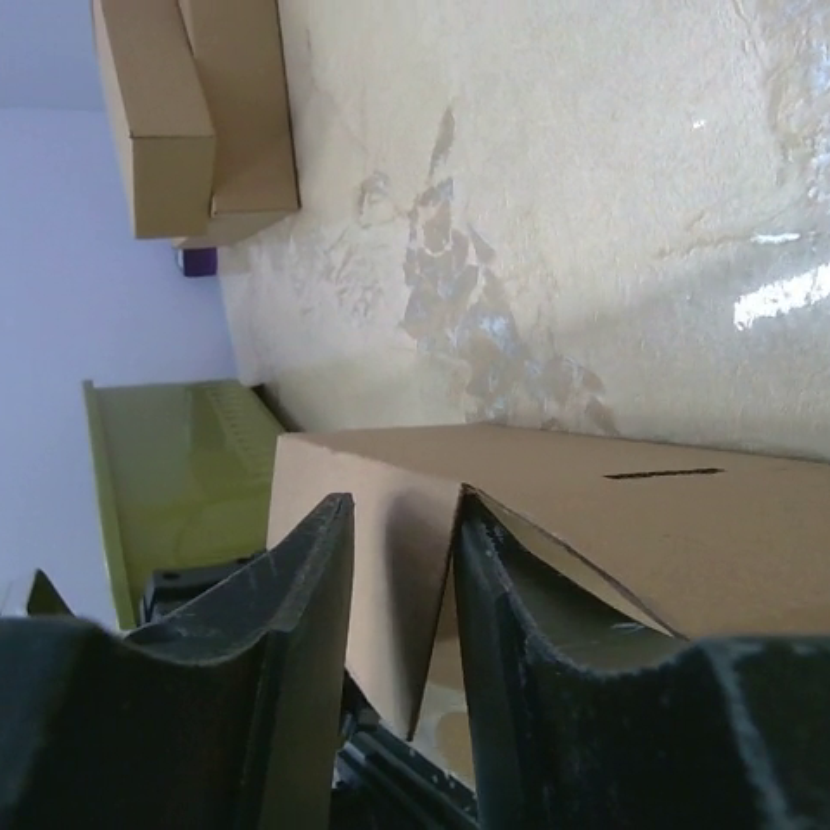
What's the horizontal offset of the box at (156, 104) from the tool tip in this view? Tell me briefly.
153 mm to the left or so.

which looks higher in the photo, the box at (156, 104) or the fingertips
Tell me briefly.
The box at (156, 104) is higher in the photo.

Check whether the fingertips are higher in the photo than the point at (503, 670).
Yes.

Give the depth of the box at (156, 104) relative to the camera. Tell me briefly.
Maybe 415 mm.

